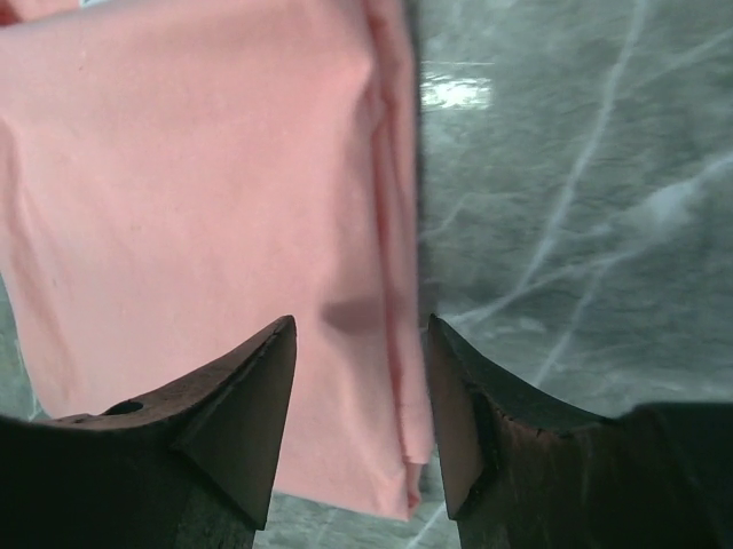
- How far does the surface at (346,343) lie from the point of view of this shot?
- 170 mm or so.
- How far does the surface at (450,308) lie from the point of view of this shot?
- 171 mm or so.
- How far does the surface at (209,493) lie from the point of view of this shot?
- 75 mm or so.
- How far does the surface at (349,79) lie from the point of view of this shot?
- 139 mm or so.
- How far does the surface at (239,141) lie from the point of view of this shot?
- 166 mm or so.
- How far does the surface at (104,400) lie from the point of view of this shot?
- 250 mm or so.
